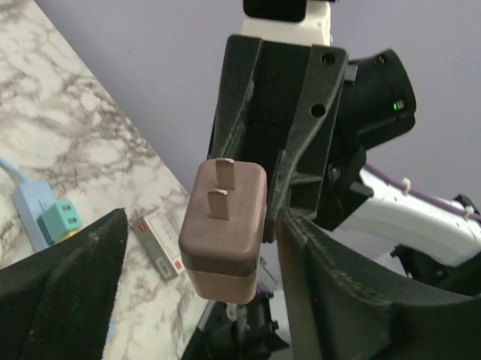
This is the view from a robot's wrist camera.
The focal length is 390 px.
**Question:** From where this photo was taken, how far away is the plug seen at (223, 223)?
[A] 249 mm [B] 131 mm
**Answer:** B

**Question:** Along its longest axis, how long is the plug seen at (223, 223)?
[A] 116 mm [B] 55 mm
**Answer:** B

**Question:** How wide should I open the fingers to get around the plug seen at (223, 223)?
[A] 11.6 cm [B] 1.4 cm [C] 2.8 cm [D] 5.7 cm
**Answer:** C

